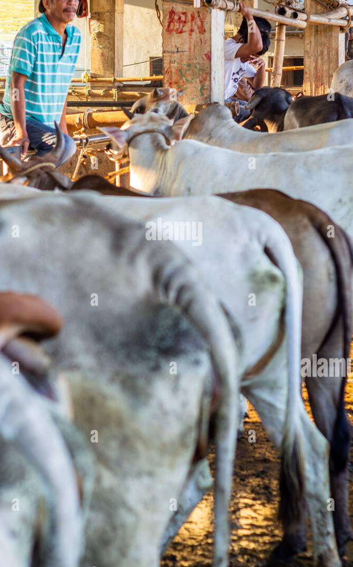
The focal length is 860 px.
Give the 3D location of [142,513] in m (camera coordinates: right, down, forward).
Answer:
(-0.09, 0.61, 2.30)

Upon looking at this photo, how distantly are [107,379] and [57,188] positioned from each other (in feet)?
7.93

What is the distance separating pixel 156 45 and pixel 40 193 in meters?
20.4

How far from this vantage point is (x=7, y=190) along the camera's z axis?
3.73 meters

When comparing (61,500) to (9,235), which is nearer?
(61,500)

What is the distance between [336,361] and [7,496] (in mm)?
2312

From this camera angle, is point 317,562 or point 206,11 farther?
point 206,11

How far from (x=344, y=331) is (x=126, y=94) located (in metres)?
10.4

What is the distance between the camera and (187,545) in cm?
371

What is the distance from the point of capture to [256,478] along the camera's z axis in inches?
171

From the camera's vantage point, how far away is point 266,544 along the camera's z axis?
371 cm

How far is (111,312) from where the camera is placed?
2298 millimetres

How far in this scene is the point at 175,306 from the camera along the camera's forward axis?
2.34 metres

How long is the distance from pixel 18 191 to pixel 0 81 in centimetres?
1579

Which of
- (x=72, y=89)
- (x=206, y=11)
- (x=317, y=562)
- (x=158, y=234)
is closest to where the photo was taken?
(x=158, y=234)

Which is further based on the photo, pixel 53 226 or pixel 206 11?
pixel 206 11

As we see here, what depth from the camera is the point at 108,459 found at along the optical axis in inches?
89.6

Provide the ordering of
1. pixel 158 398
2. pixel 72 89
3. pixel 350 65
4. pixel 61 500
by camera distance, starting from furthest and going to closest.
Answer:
pixel 72 89 → pixel 350 65 → pixel 158 398 → pixel 61 500

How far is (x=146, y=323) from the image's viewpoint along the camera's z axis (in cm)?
228

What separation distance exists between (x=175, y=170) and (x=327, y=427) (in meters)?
2.15

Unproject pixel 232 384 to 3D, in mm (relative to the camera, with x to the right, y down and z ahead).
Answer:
(159, 285, 2436)

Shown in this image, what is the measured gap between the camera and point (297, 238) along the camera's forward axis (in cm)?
352

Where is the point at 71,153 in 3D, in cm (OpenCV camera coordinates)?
(-60, -75, 495)
